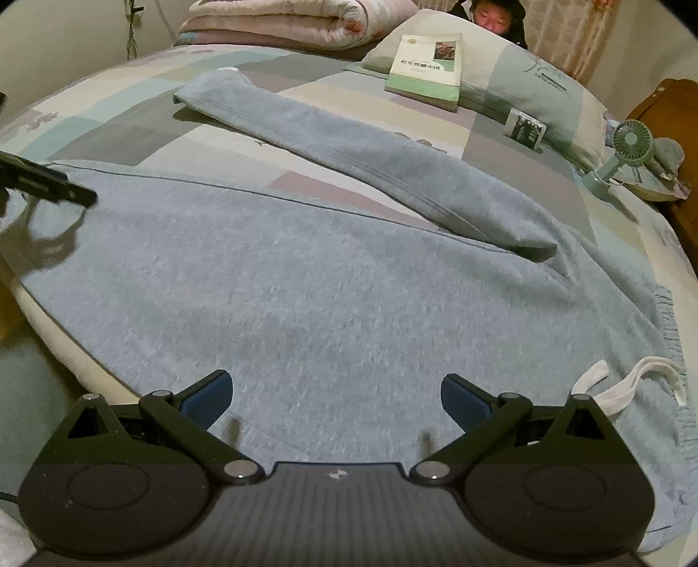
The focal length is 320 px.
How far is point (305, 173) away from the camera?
1.091 ft

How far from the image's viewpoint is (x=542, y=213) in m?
0.26

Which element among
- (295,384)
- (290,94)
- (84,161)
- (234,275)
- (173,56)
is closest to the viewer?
(295,384)

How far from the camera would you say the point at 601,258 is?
25.9 cm

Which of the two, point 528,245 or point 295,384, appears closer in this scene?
point 295,384

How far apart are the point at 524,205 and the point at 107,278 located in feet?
1.24

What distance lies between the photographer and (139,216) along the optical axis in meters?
0.26

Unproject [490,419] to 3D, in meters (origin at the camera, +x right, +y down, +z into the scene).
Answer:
(0.040, 0.031, 0.074)

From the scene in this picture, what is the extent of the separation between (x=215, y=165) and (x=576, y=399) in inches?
14.52

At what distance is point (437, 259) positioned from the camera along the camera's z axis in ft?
0.85

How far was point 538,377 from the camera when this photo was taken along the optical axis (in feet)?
0.68

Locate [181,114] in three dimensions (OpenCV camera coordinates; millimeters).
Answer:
(-247, -292, 406)

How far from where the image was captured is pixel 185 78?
1.816ft

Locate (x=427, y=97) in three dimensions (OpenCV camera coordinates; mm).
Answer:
(192, -439, 584)

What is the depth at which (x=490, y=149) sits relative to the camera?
1.566ft

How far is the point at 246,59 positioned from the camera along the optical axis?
68.9cm

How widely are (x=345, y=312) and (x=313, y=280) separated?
35mm

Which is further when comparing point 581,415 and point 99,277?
point 99,277

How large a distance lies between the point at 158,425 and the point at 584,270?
1.083ft

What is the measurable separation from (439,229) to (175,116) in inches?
16.78

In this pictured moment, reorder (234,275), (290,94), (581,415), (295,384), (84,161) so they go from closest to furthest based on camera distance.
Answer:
(581,415), (295,384), (234,275), (84,161), (290,94)

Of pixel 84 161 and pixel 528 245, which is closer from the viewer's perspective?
pixel 528 245

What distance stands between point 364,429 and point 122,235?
25.4cm
